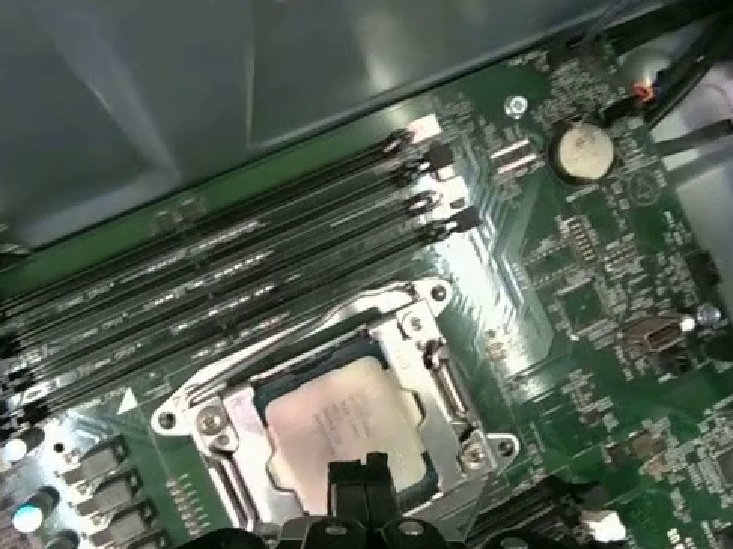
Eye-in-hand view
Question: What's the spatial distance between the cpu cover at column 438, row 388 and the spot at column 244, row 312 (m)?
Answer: It's about 0.066 m.

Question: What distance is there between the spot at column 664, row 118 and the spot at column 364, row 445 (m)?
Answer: Roughly 0.171 m.

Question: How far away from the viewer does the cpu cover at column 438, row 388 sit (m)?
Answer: Around 0.192 m.

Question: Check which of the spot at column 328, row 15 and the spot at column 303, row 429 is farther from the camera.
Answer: The spot at column 303, row 429 sits farther back.

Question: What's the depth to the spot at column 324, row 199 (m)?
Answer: It's about 0.189 m away.

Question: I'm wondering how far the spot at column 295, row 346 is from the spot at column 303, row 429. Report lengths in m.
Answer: approx 0.025 m

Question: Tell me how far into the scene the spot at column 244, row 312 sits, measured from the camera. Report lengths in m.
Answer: The spot at column 244, row 312 sits about 0.184 m away.

